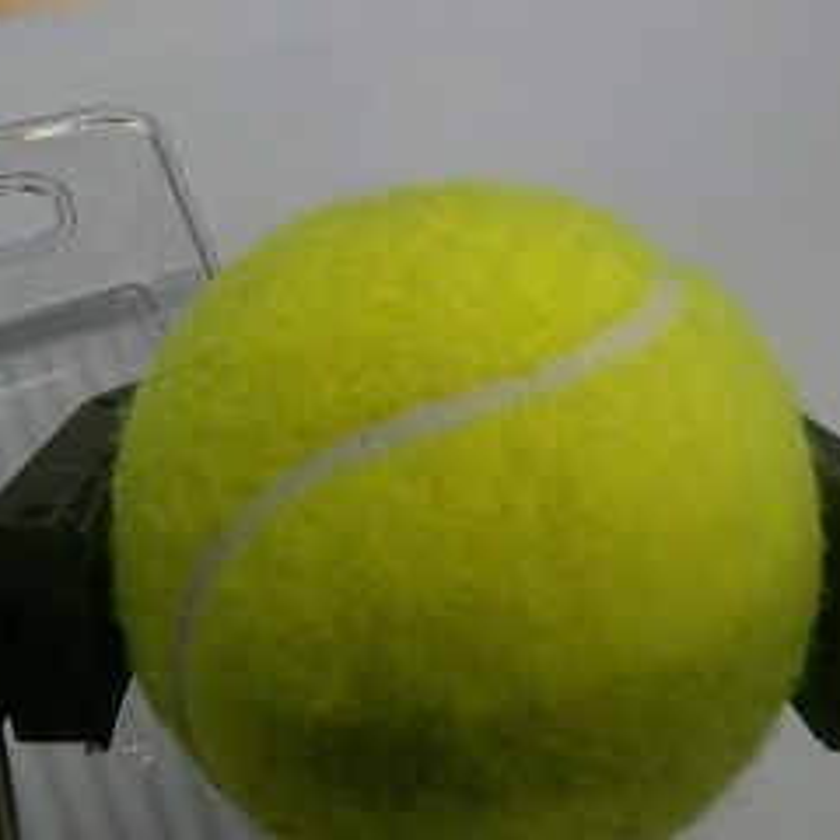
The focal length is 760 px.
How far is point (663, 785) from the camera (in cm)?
6.1
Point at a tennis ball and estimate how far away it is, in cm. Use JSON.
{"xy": [470, 516], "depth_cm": 5.5}
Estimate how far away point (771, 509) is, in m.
0.063
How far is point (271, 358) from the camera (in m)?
0.061
